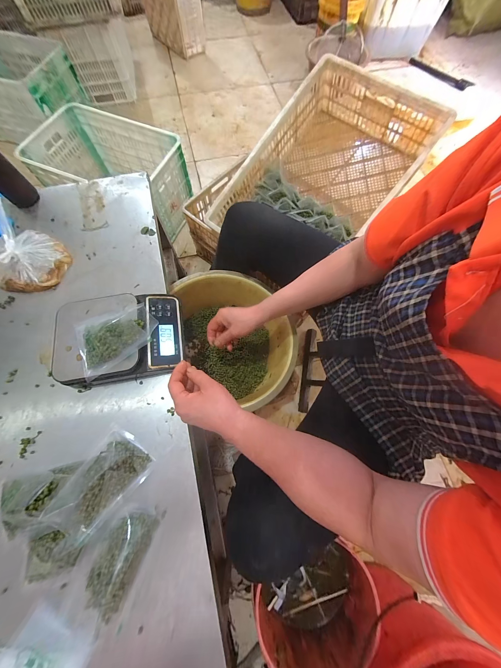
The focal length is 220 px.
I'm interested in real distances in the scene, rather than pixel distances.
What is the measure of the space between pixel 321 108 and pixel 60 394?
1222mm

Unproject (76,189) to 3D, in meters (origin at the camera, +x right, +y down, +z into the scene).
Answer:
(-0.440, -0.366, 0.568)

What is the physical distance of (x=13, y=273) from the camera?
0.463 m

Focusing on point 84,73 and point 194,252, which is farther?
point 84,73

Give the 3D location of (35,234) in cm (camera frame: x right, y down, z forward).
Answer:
(-47.0, -21.7, 49.1)

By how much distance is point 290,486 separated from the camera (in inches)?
11.42

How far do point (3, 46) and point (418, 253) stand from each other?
2.335 metres

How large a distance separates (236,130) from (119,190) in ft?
3.979

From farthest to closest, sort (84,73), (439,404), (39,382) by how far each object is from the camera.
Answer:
(84,73) > (39,382) > (439,404)

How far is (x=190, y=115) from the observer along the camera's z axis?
1418 millimetres

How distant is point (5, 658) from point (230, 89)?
242.4 centimetres

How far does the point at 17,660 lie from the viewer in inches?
11.83

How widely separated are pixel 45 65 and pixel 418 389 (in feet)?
6.589

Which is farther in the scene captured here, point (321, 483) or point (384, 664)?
point (384, 664)

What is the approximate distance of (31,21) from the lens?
3.731 feet

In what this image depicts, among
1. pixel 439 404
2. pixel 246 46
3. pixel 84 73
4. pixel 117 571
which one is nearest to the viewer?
pixel 439 404

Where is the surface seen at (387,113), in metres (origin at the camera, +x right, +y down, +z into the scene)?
(0.442, -0.711, 0.723)

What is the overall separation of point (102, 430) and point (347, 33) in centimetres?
250.6

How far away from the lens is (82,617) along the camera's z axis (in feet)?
1.026

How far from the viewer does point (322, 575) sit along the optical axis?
23.87 inches

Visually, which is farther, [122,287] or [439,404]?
[122,287]

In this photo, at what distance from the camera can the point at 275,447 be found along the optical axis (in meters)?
0.294

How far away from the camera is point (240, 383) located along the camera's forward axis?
610 millimetres
